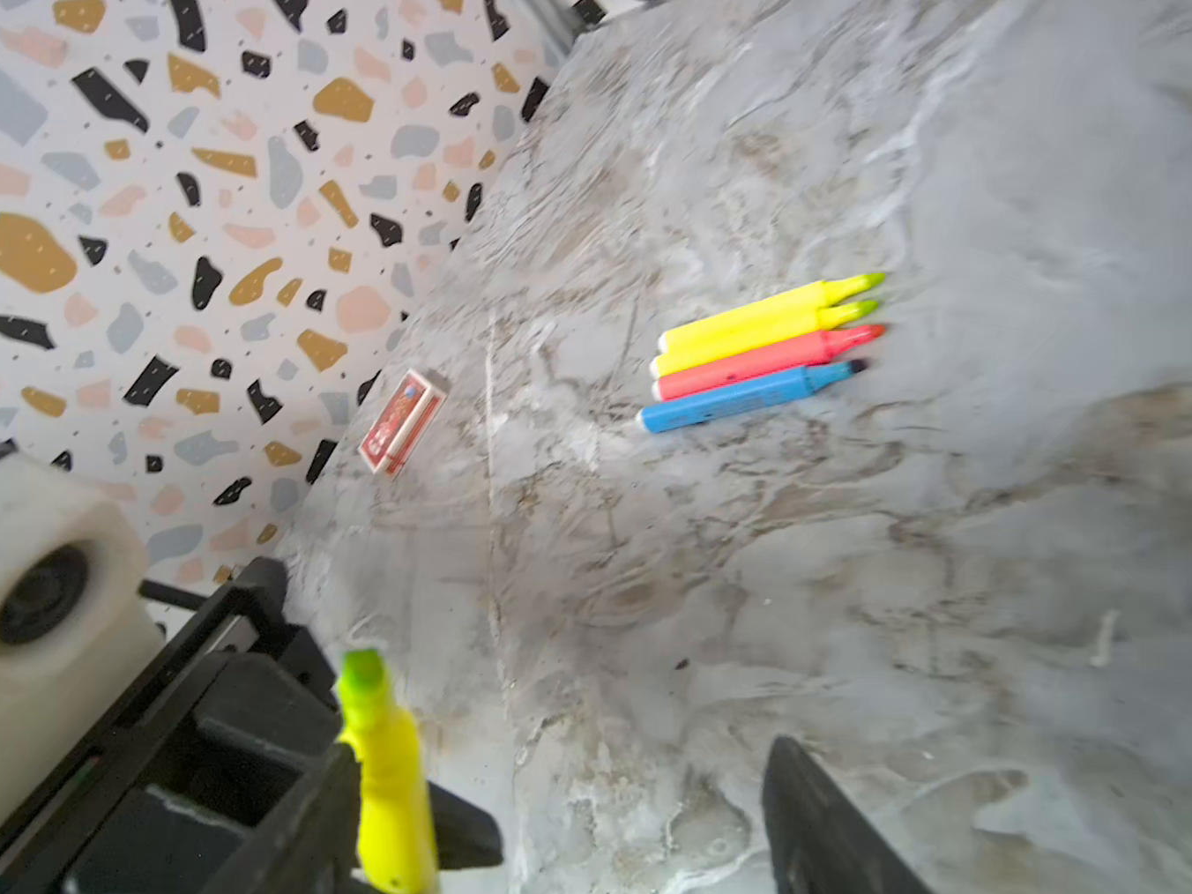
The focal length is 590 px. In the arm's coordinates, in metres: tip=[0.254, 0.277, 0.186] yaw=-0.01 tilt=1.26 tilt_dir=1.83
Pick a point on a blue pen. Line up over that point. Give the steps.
Blue pen: pixel (765, 391)
Going straight down, the gripper lands at: (885, 862)
Error right in the image ~ 0.009 m, ignoring height (the point only appears left of the landing spot because of the viewpoint)
Error up in the image ~ 0.181 m
Image right, in the arm's axes = (cos(yaw), sin(yaw)) = (cos(-0.01), sin(-0.01)) = (1.000, -0.010)
Image up, in the arm's axes = (-sin(yaw), cos(yaw)) = (0.010, 1.000)
Move = error right * image right + error up * image up = 0.009 * (1.000, -0.010) + 0.181 * (0.010, 1.000) = (0.011, 0.181) m
Goal = tip + move = (0.254, 0.277) + (0.011, 0.181) = (0.265, 0.458) m
Distance to move = sqrt(0.011**2 + 0.181**2) = 0.181 m
Already lined up (within 0.02 m)? 0.181 >= 0.02, so no
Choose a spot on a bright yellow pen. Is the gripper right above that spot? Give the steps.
Bright yellow pen: pixel (824, 292)
Going straight down, the gripper lands at: (885, 862)
Error right in the image ~ 0.051 m, ignoring height (the point only appears left of the landing spot because of the viewpoint)
Error up in the image ~ 0.218 m
Image right, in the arm's axes = (cos(yaw), sin(yaw)) = (cos(-0.01), sin(-0.01)) = (1.000, -0.010)
Image up, in the arm's axes = (-sin(yaw), cos(yaw)) = (0.010, 1.000)
Move = error right * image right + error up * image up = 0.051 * (1.000, -0.010) + 0.218 * (0.010, 1.000) = (0.053, 0.217) m
Goal = tip + move = (0.254, 0.277) + (0.053, 0.217) = (0.307, 0.494) m
Distance to move = sqrt(0.053**2 + 0.217**2) = 0.223 m
Lined up (within 0.02 m)? 0.223 >= 0.02, so no
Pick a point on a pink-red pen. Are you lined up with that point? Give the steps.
Pink-red pen: pixel (807, 351)
Going straight down, the gripper lands at: (885, 862)
Error right in the image ~ 0.034 m, ignoring height (the point only appears left of the landing spot because of the viewpoint)
Error up in the image ~ 0.190 m
Image right, in the arm's axes = (cos(yaw), sin(yaw)) = (cos(-0.01), sin(-0.01)) = (1.000, -0.010)
Image up, in the arm's axes = (-sin(yaw), cos(yaw)) = (0.010, 1.000)
Move = error right * image right + error up * image up = 0.034 * (1.000, -0.010) + 0.190 * (0.010, 1.000) = (0.036, 0.190) m
Goal = tip + move = (0.254, 0.277) + (0.036, 0.190) = (0.290, 0.467) m
Distance to move = sqrt(0.036**2 + 0.190**2) = 0.193 m
Lined up (within 0.02 m)? 0.193 >= 0.02, so no
